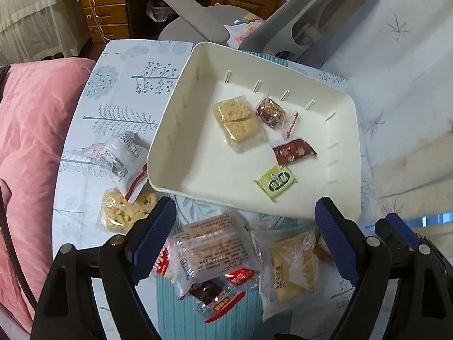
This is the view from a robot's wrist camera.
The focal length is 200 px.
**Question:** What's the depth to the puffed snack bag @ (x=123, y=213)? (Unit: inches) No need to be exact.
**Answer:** 9 inches

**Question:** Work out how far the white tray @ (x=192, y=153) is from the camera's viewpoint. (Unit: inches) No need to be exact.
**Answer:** 13 inches

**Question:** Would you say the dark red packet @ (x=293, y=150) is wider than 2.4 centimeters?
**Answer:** yep

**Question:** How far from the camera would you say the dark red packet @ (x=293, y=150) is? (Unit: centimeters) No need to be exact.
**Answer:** 35 centimeters

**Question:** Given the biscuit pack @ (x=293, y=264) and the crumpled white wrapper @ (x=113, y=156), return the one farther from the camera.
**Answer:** the biscuit pack

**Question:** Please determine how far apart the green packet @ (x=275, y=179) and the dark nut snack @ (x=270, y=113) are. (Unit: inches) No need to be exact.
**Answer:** 5 inches

